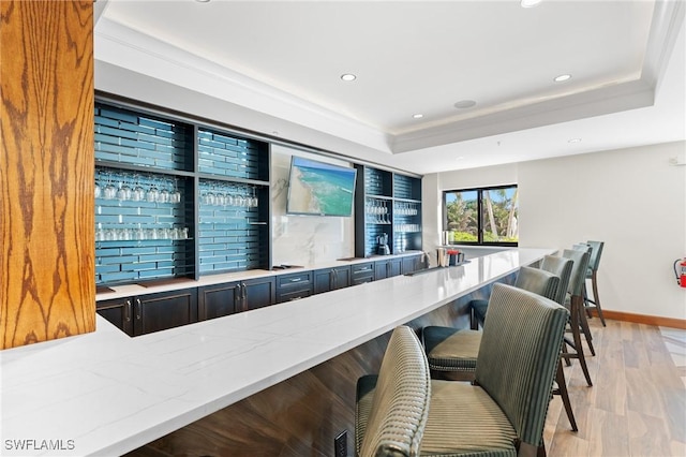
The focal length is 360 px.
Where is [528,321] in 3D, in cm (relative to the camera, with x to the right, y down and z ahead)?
(58, 29, 111)

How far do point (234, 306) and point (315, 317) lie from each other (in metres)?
2.20

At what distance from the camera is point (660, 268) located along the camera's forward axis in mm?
4594

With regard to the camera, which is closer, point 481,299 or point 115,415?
point 115,415

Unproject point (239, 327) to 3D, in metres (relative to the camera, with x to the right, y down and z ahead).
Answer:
(-0.35, 0.34, 1.22)

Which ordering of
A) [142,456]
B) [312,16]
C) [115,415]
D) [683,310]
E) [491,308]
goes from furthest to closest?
1. [683,310]
2. [312,16]
3. [491,308]
4. [142,456]
5. [115,415]

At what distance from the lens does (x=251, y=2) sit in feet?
6.88

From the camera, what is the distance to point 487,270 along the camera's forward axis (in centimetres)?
271

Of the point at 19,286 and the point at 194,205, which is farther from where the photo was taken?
the point at 194,205

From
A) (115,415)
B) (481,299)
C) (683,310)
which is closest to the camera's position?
(115,415)

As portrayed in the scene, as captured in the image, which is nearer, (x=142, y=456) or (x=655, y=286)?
(x=142, y=456)

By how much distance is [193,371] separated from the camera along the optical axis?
0.84 meters

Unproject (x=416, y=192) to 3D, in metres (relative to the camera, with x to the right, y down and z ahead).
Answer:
(1.42, -0.69, 6.89)

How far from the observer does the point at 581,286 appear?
9.63 ft

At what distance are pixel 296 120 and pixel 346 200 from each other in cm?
171

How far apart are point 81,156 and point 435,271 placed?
234 cm

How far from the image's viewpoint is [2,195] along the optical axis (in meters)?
1.04

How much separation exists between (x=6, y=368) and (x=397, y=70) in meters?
2.97

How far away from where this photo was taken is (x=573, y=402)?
257 cm

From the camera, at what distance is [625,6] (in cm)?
220

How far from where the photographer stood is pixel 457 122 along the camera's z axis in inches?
168

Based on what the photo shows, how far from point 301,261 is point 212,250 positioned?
1259 mm

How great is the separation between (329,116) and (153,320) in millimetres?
2590
